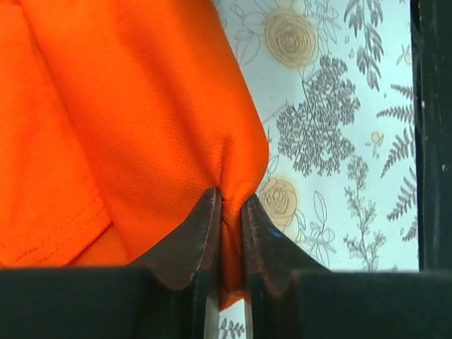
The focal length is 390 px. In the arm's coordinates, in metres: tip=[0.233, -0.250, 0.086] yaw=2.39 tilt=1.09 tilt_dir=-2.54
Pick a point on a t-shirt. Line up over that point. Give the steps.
T-shirt: pixel (75, 90)
Where the gripper would land: (183, 206)
Gap right in the picture ~ -0.059 m
Gap up in the picture ~ 0.044 m
Picture right, in the arm's axes = (cos(yaw), sin(yaw)) = (cos(2.39), sin(2.39)) = (-0.731, 0.683)
Picture up, in the arm's axes = (-sin(yaw), cos(yaw)) = (-0.683, -0.731)
Move = gap right * picture right + gap up * picture up = -0.059 * (-0.731, 0.683) + 0.044 * (-0.683, -0.731) = (0.013, -0.072) m
New position = tip + move = (0.233, -0.250) + (0.013, -0.072) = (0.246, -0.322) m
Length of the move = sqrt(0.013**2 + (-0.072)**2) = 0.073 m
Lined up before moving (within 0.02 m)? 0.073 >= 0.02, so no
